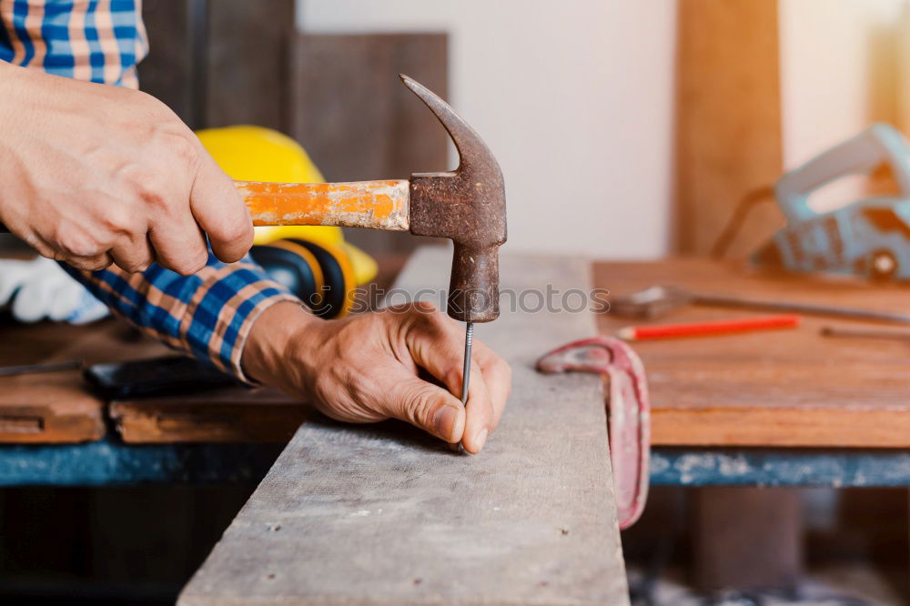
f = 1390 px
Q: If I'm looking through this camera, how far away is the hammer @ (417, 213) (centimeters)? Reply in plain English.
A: In camera coordinates, the hammer @ (417, 213) has a depth of 84.9 centimeters.
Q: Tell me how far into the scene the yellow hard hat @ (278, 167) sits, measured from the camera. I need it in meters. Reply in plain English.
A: The estimated depth of the yellow hard hat @ (278, 167) from the camera is 1.314 meters.
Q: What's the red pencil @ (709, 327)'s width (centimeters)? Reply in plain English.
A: The breadth of the red pencil @ (709, 327) is about 0.9 centimeters.
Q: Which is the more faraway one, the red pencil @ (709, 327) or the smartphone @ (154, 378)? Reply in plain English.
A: Between the red pencil @ (709, 327) and the smartphone @ (154, 378), the more distant from the lens is the red pencil.
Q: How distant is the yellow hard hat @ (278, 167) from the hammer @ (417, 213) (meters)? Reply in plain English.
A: The distance of the hammer @ (417, 213) from the yellow hard hat @ (278, 167) is about 0.493 meters.
